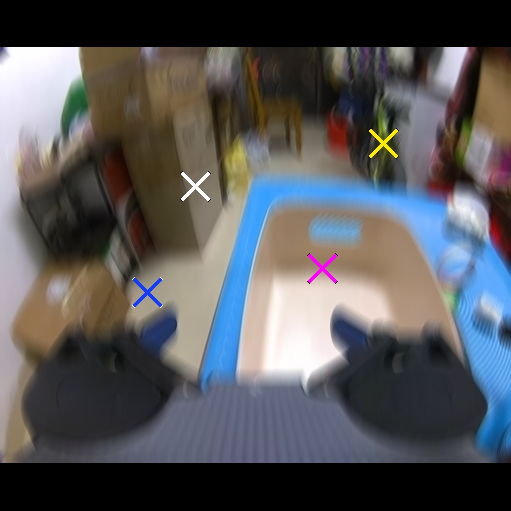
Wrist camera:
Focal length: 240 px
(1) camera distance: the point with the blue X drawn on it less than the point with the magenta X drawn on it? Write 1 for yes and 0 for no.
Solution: 0
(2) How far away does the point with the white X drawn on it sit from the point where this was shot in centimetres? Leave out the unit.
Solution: 91.2
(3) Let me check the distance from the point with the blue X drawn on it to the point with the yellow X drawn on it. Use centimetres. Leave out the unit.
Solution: 124.9
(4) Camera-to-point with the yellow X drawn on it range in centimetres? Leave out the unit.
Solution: 89.4
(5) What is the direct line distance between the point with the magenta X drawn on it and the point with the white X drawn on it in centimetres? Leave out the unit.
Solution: 71.2
